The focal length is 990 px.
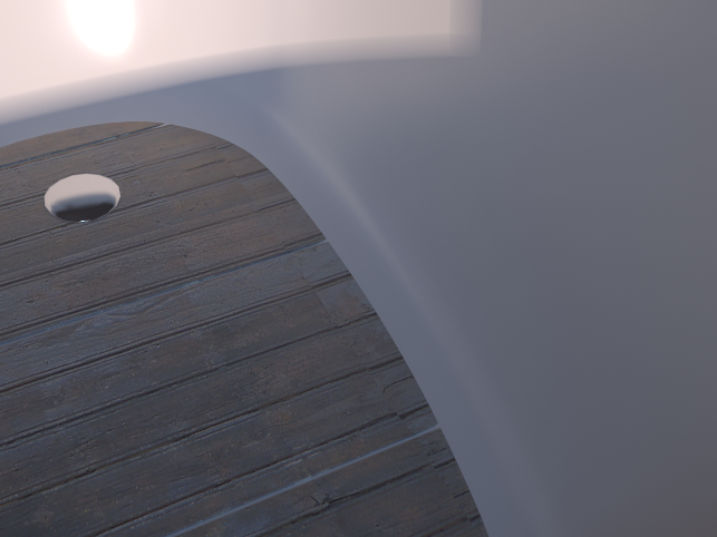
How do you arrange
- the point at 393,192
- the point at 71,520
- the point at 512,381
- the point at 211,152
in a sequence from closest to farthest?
the point at 71,520
the point at 512,381
the point at 393,192
the point at 211,152

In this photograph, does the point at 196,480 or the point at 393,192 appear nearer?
the point at 196,480

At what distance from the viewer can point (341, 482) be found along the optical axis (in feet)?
4.13

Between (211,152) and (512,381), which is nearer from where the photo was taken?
(512,381)

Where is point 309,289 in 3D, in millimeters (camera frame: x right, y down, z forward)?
(-75, 32, 1503)

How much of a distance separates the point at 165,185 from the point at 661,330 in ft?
2.95

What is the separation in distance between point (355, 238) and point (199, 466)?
47 centimetres

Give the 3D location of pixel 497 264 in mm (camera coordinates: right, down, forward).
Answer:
(186, -5, 1327)

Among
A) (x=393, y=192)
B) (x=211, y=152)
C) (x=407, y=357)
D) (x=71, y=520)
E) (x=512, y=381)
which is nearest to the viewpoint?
(x=71, y=520)

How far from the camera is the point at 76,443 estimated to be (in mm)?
1278

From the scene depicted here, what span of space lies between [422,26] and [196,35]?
513 mm

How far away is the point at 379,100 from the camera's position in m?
1.54

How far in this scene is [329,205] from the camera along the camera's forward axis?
5.31 ft

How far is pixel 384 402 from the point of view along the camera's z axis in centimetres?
136

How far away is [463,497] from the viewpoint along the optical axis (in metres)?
1.26

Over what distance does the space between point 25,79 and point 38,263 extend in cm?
41

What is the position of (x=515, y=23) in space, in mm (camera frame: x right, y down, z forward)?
(198, -309, 1265)

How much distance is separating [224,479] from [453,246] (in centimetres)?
46

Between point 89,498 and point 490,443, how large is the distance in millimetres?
516

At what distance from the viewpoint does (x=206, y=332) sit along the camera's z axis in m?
1.43

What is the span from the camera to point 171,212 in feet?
5.28

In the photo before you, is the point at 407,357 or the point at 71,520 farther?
the point at 407,357

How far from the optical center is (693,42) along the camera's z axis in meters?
1.01
